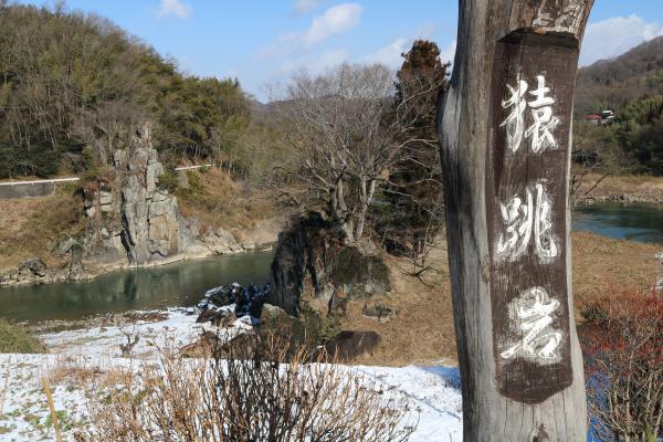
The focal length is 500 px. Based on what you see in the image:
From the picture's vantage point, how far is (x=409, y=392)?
23.4 ft

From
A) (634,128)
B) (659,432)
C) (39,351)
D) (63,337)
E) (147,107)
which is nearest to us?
(659,432)

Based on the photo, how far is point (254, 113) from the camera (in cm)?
5062

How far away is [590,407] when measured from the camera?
16.0ft

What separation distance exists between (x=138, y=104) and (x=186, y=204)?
8.72 m

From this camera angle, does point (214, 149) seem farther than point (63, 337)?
Yes

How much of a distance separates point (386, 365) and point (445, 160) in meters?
9.28

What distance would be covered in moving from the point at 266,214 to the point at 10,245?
1556cm

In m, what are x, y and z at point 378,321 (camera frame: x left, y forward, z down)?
(-1.24, 13.18, 2.64)

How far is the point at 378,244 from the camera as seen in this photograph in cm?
1692

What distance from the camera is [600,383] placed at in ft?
16.9

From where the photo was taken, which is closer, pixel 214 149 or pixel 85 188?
pixel 85 188

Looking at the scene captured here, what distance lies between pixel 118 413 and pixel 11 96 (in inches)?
1548

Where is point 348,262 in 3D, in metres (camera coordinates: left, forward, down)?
(-0.49, 14.25, 1.18)

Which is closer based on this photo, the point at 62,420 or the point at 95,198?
the point at 62,420

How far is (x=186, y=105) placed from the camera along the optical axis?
4094 centimetres

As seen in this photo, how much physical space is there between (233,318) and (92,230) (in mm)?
17661

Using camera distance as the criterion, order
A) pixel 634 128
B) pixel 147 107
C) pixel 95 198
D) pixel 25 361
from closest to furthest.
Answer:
pixel 25 361, pixel 95 198, pixel 147 107, pixel 634 128

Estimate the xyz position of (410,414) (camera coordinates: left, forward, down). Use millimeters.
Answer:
(-956, 6035, 2347)

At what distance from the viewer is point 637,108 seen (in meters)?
51.8

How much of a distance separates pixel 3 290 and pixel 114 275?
16.1 feet

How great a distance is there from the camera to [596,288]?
45.8ft

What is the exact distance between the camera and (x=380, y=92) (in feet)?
51.0
